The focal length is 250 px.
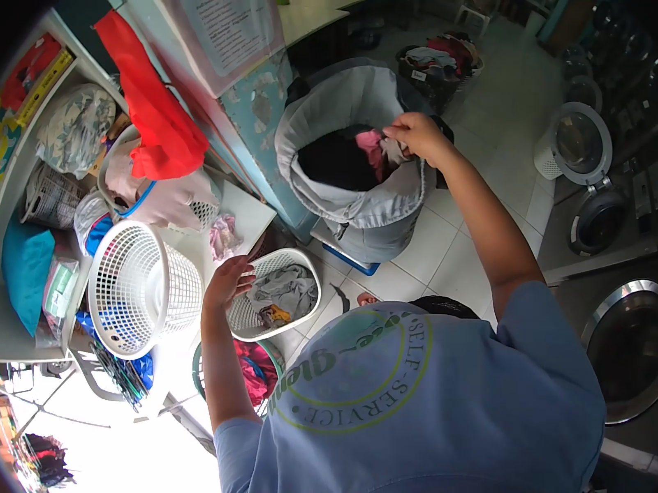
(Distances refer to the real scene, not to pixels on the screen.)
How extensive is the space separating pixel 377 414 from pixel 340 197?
32.4cm

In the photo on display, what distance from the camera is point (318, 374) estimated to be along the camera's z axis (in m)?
0.245

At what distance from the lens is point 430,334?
0.232m

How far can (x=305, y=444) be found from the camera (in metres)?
0.179

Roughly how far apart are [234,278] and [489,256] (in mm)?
452

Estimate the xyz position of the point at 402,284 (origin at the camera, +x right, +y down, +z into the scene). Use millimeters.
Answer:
(400, 205, 1331)

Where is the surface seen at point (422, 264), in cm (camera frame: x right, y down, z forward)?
(52.9, 10.0, 136.7)

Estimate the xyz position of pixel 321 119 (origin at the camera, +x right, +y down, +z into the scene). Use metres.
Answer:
(-0.018, -0.250, 0.452)

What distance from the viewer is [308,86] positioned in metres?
0.435

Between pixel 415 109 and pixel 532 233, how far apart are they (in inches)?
60.81

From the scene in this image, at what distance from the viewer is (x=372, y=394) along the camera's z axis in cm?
21.0

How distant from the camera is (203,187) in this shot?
0.766 meters

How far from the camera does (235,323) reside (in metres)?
1.055

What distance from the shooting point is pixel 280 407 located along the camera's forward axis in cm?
22.8

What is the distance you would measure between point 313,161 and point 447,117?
154.2 centimetres

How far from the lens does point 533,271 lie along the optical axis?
0.284 meters

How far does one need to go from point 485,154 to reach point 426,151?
1.710 meters
